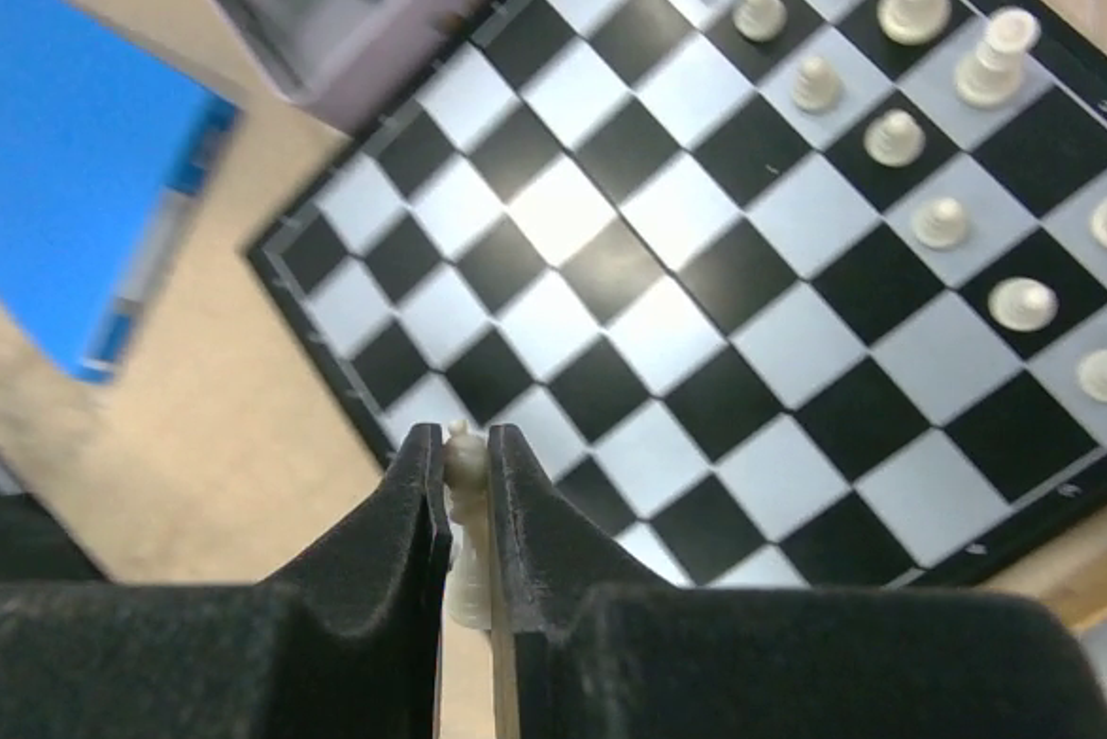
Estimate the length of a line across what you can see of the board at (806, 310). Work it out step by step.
Actual span: about 27.4 cm
Edges: (491, 1), (1041, 541)
Apparent span = sqrt((1041 - 491)^2 + (541 - 1)^2) = 771 px
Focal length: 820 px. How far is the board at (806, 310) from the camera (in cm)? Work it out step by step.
Depth = focal length * actual span / apparent span = 820 * 27.4 / 771 = 29.1 cm
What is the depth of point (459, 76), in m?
0.337
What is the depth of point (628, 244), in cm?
30.4
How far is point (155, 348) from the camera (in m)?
0.415
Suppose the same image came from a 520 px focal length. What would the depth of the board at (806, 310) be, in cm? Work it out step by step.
Depth = focal length * actual span / apparent span = 520 * 27.4 / 771 = 18.5 cm
